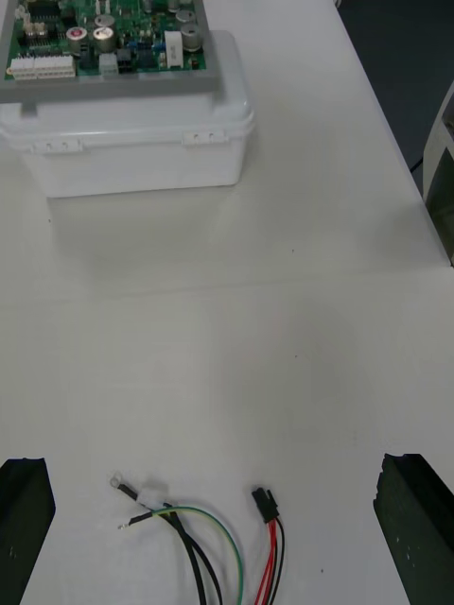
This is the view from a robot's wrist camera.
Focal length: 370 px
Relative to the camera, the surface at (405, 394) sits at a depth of 14.3 inches.
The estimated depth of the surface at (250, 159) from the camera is 19.2 inches.
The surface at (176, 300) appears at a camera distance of 15.5 inches.
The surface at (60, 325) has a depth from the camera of 14.8 inches.
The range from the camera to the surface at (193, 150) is 15.5 inches.
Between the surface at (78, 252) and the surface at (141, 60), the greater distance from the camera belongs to the surface at (78, 252).
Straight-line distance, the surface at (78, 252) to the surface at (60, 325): 3.4 inches.
